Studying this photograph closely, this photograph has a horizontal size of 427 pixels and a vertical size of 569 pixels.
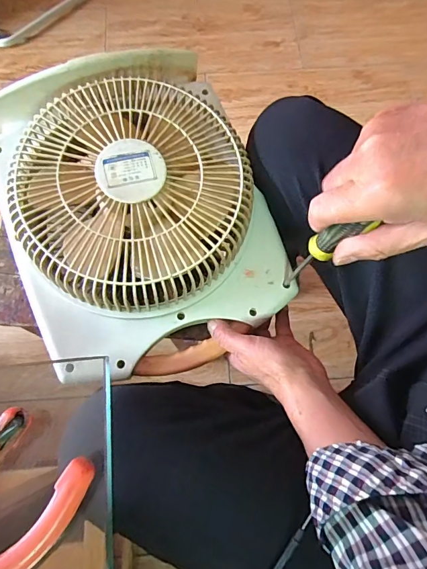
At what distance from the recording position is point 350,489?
0.909 feet

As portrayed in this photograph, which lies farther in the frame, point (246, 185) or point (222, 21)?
point (222, 21)

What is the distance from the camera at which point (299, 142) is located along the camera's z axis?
401 mm

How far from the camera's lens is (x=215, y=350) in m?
0.44

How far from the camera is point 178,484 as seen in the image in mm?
318

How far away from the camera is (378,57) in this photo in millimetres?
1050

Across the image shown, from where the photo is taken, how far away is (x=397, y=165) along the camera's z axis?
0.716ft

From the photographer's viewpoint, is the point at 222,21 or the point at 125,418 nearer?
the point at 125,418

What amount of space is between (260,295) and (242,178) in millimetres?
139

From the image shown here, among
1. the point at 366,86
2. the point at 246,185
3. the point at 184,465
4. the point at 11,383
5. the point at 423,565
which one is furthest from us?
the point at 366,86

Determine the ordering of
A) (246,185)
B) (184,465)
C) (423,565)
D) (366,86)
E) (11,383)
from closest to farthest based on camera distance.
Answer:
(423,565) → (184,465) → (246,185) → (11,383) → (366,86)

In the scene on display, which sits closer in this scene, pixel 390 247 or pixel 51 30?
pixel 390 247

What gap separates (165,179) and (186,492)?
11.42 inches

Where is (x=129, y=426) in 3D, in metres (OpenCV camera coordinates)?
(-0.073, 0.123, 0.332)

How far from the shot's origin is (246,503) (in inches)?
12.46

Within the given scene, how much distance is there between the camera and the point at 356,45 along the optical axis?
1.07 m

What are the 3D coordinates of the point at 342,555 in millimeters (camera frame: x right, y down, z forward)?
(92, 194, 282)

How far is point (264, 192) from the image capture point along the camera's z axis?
477 mm

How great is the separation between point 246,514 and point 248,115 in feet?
3.12

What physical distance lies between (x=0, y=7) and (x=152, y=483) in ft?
4.72

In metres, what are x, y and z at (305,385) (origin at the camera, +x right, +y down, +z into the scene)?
(0.091, 0.099, 0.379)

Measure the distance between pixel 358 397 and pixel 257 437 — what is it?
0.350ft

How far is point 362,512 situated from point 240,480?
0.10 m
